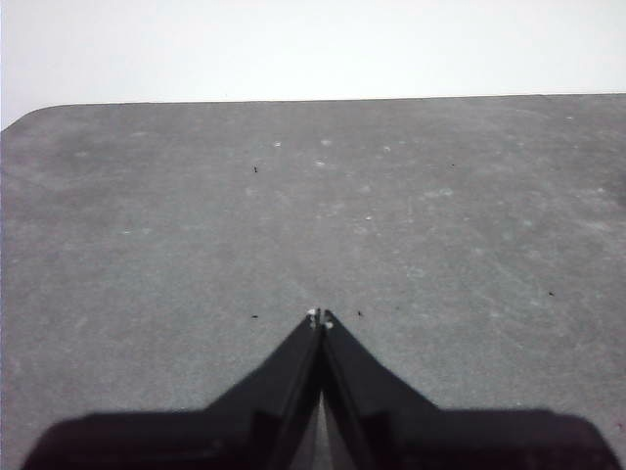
Looking at this photo, is the point at (x=235, y=381) or the point at (x=121, y=112) farther from where the picture was taken?
Answer: point at (x=121, y=112)
Pick the nearer of the point at (x=399, y=414) and the point at (x=209, y=82).
Answer: point at (x=399, y=414)
Hey, which is nearer the camera, the point at (x=417, y=221) or the point at (x=594, y=346)?
Answer: point at (x=594, y=346)
What's the distance between the point at (x=91, y=22) and the point at (x=417, y=221)? [centimeters] No need to be exact. Just the number.
Answer: 58
Depth estimate for the point at (x=91, y=22), please. [centimeters] No need to be exact. Just the number.
Answer: 66
